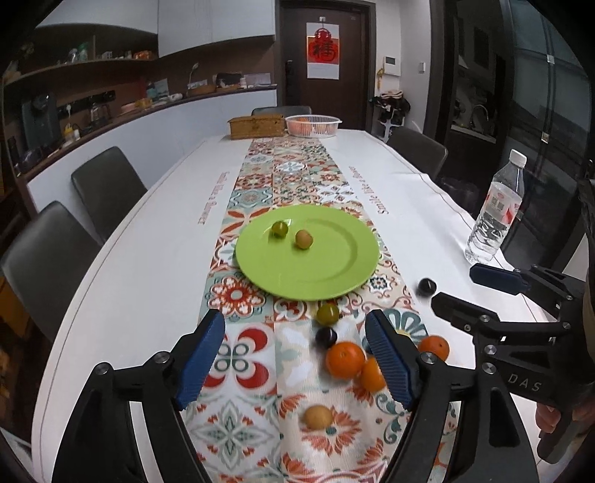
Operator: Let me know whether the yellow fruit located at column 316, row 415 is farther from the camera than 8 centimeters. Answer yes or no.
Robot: Yes
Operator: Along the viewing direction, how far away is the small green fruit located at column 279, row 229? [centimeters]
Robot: Estimated at 36.6 centimeters.
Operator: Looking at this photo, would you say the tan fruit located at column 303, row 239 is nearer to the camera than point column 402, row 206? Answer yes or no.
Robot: Yes
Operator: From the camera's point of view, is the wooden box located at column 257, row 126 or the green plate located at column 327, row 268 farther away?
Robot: The wooden box, by depth.
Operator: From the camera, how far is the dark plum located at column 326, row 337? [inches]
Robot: Roughly 8.9 inches.
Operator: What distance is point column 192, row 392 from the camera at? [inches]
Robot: I'd say 2.7 inches.
